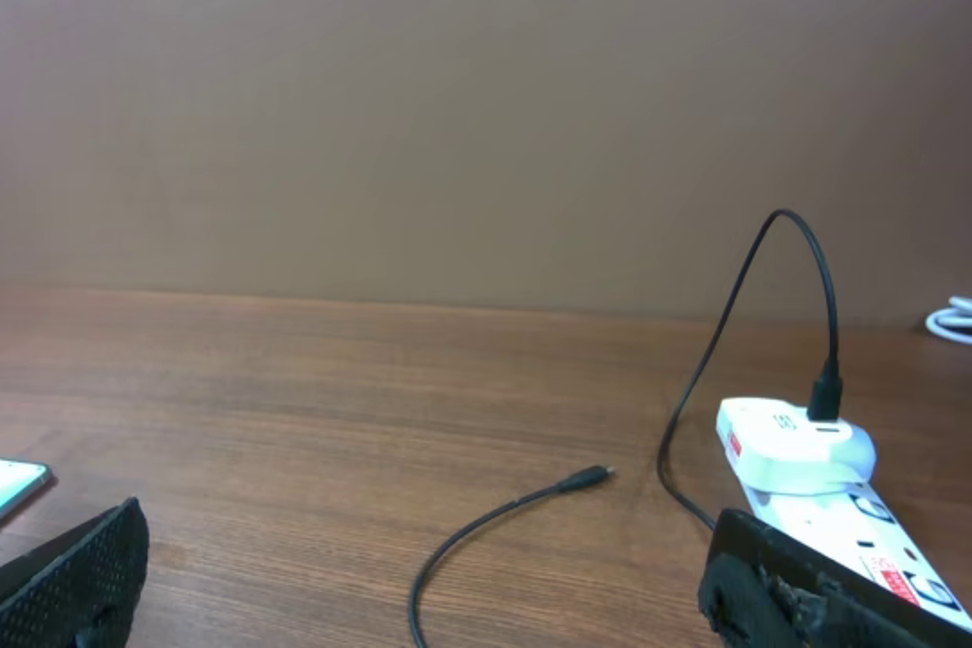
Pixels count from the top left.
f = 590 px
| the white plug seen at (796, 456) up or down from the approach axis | down |
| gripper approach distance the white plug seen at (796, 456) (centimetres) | 18.4 |
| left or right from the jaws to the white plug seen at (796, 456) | right |
